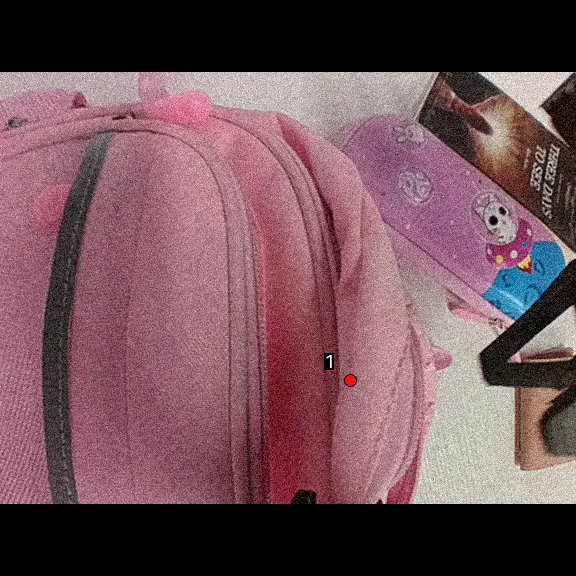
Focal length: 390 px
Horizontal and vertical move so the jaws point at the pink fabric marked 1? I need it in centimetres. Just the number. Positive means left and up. (-0.2, 3.1)
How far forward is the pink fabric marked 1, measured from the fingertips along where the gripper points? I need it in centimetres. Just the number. 1.3
